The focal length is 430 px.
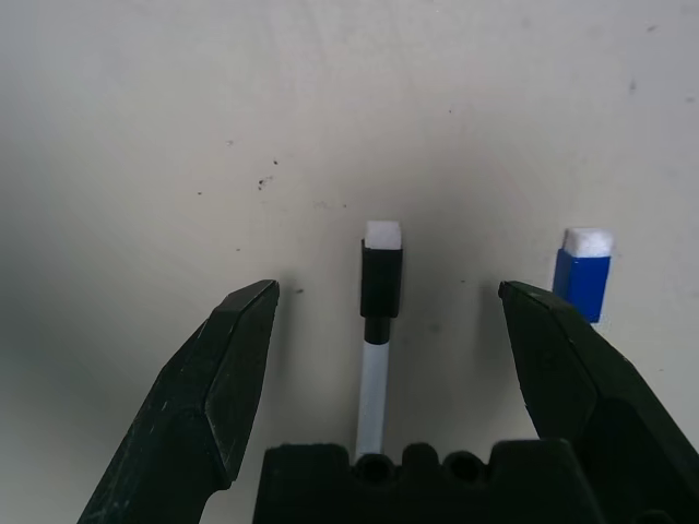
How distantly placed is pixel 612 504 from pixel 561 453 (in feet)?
0.084

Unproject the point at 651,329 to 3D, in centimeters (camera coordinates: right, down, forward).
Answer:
(11.5, 2.5, 15.9)

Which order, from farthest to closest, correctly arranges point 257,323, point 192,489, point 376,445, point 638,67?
1. point 376,445
2. point 638,67
3. point 257,323
4. point 192,489

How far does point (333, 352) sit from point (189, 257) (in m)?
0.063

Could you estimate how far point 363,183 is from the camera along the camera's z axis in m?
0.142

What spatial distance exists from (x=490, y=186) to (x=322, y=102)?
6.1 cm

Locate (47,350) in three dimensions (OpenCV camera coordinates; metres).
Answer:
(-0.112, 0.034, 0.163)

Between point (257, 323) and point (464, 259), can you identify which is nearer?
point (257, 323)

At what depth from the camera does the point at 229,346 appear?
3.48 inches

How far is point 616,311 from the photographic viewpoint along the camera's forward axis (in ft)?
0.515

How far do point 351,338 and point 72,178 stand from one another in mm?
110

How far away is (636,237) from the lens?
0.485 feet

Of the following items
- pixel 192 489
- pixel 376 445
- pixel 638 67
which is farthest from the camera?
pixel 376 445

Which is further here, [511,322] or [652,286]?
[652,286]

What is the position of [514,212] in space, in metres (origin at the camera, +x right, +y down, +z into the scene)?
(0.058, -0.017, 0.145)

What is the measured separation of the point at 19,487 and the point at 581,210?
0.250 metres

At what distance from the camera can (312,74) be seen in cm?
13.2

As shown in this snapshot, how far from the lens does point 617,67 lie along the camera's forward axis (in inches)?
5.13

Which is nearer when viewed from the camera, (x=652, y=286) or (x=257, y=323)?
(x=257, y=323)

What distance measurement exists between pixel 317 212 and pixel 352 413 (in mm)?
83

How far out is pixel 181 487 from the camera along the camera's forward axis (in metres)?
0.073

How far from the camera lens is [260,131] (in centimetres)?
13.7

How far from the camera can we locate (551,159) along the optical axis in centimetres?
13.9
